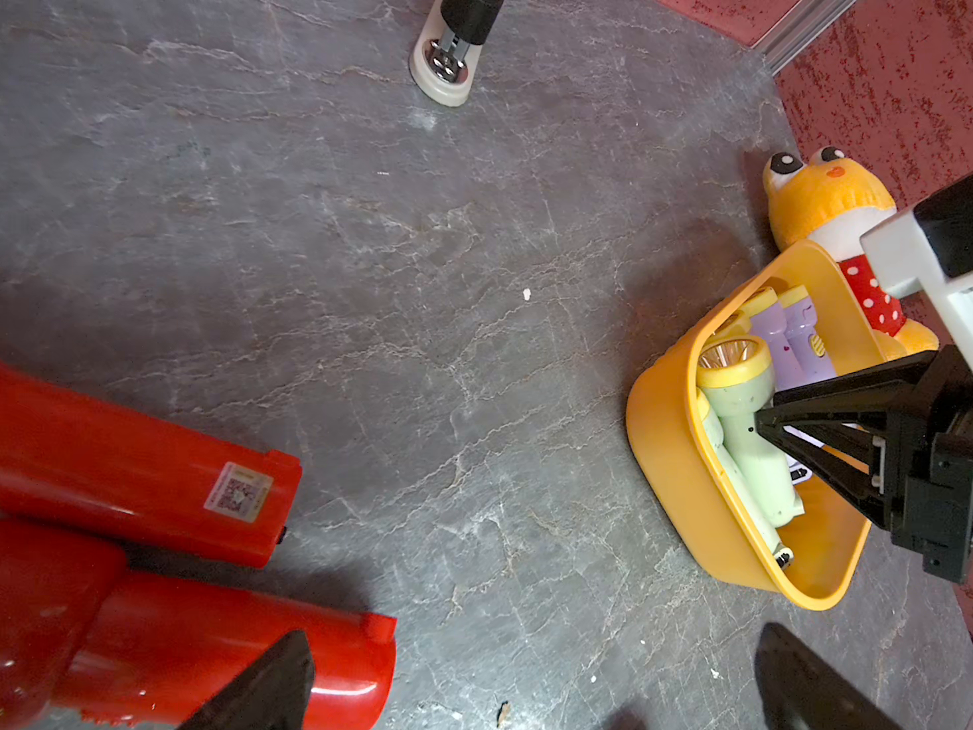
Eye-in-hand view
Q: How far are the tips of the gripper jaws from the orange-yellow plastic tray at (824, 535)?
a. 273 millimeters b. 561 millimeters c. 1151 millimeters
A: a
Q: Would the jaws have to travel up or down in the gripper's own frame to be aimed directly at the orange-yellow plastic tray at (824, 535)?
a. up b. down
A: b
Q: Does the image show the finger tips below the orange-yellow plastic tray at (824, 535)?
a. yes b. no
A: a
